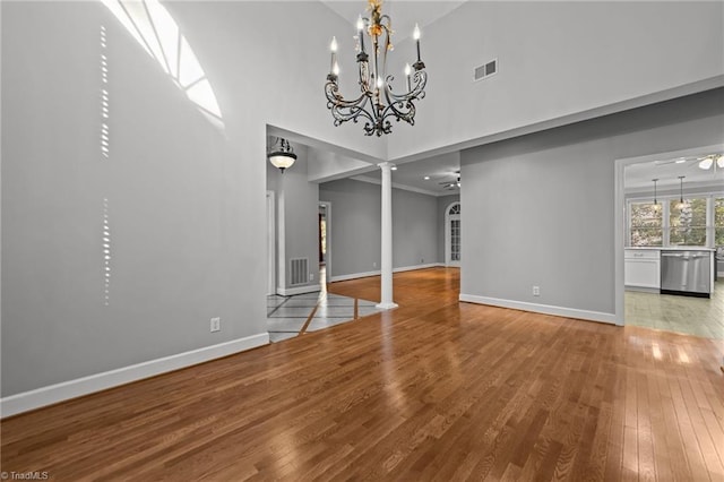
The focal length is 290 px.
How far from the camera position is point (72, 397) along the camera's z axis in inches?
87.7

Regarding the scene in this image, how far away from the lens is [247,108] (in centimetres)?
324

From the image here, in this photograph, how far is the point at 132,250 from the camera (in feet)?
8.23

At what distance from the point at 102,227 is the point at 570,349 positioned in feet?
14.9

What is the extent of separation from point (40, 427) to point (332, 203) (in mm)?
6767

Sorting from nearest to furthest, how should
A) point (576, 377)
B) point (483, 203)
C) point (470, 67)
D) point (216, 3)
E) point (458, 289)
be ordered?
point (576, 377), point (216, 3), point (470, 67), point (483, 203), point (458, 289)

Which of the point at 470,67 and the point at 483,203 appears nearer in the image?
the point at 470,67

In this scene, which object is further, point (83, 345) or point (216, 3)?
point (216, 3)

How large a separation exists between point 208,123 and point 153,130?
19.8 inches

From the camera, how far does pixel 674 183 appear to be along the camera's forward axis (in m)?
8.25

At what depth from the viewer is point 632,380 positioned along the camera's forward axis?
8.07 feet

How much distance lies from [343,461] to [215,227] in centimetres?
238

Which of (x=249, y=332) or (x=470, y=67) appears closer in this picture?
(x=249, y=332)

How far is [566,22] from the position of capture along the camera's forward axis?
10.9ft

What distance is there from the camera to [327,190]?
8.05 m

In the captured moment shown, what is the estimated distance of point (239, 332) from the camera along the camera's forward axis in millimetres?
3182

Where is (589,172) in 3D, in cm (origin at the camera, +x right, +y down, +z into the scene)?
(316, -95, 409)

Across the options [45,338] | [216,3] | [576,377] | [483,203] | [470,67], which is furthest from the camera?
[483,203]

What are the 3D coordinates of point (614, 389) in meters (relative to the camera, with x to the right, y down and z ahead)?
(1.98, 1.17, 2.31)

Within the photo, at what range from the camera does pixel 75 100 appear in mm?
2254

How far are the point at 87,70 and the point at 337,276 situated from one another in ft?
21.7

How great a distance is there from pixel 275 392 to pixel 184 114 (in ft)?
8.66

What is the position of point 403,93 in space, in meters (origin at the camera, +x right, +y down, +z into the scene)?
(0.70, -2.50, 4.99)
